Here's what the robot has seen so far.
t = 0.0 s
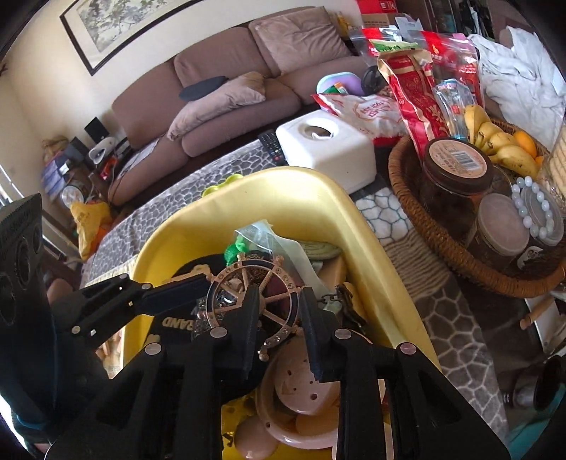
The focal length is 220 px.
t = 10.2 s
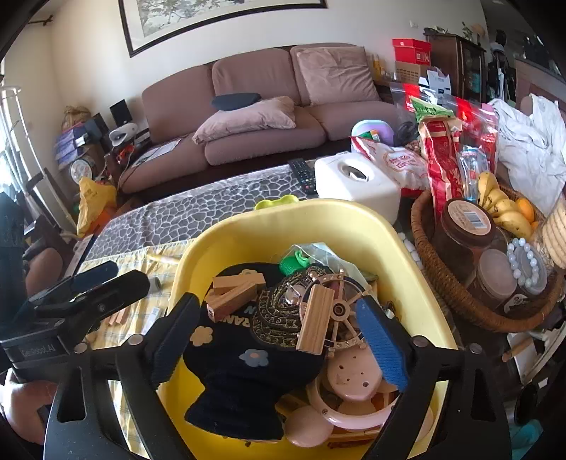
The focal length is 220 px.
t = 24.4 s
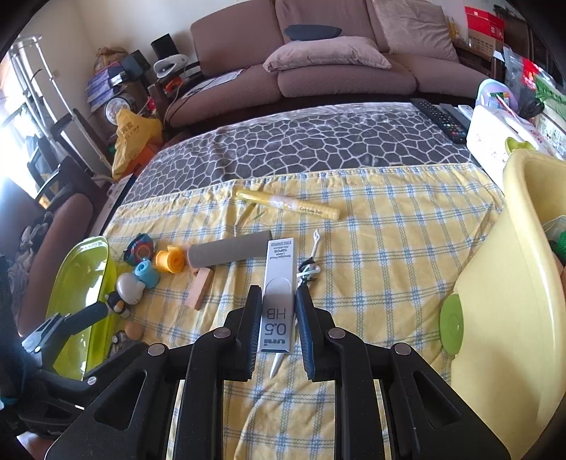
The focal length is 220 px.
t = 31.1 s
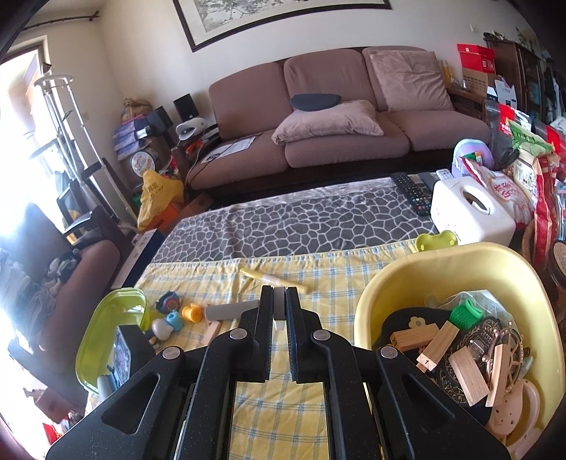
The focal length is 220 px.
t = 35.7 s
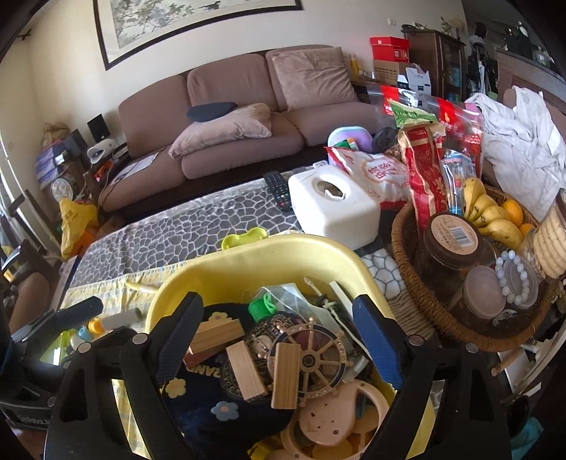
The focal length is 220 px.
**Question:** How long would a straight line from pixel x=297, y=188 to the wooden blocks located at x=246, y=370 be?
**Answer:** About 32.2 centimeters, straight-line.

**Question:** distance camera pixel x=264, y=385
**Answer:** It's roughly 13.1 centimeters from the lens.

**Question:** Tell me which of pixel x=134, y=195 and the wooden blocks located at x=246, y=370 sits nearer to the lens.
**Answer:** The wooden blocks located at x=246, y=370 is nearer the lens.

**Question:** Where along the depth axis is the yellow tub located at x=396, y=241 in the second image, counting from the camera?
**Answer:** Depth: 17.2 centimeters.

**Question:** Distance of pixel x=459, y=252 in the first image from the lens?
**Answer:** Looks like 15.6 centimeters.

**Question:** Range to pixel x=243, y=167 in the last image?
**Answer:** Approximately 104.1 centimeters.

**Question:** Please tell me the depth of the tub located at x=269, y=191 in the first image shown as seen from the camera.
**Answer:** The camera is 20.3 centimeters from the tub located at x=269, y=191 in the first image shown.

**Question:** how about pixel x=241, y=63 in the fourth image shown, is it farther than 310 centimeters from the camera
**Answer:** nope

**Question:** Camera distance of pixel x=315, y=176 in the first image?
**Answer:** Roughly 16.7 centimeters from the viewpoint.

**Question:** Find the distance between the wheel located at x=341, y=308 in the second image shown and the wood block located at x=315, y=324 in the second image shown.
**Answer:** About 3.1 centimeters apart.

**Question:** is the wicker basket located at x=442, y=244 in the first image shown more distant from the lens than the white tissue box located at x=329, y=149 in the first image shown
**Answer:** nope

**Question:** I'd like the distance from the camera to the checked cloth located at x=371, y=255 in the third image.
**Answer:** 21.6 centimeters.

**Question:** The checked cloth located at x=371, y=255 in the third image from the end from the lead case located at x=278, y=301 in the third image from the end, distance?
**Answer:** Around 13.9 centimeters.

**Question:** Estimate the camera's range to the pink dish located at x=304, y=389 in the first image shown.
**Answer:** 10.5 centimeters.

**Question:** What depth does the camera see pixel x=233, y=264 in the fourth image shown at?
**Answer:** I'd say 46.7 centimeters.

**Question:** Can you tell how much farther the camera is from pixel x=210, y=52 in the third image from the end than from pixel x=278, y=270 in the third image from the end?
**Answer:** Pixel x=210, y=52 in the third image from the end is 91.6 centimeters farther back.

